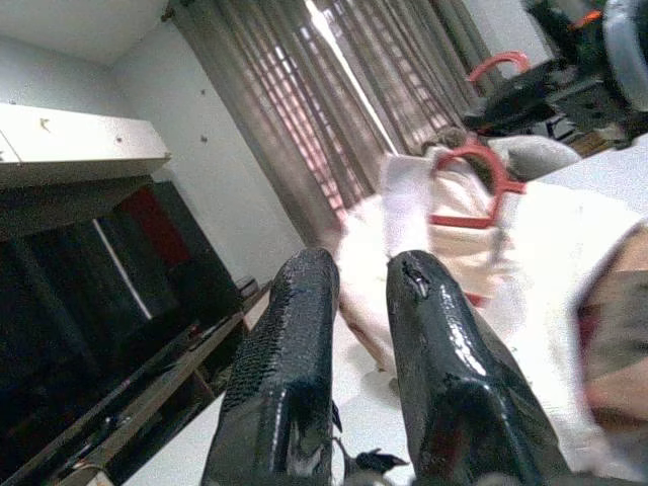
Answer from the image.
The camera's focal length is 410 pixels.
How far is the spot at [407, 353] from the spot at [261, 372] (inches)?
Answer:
1.1
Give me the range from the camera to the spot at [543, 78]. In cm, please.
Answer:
26.6
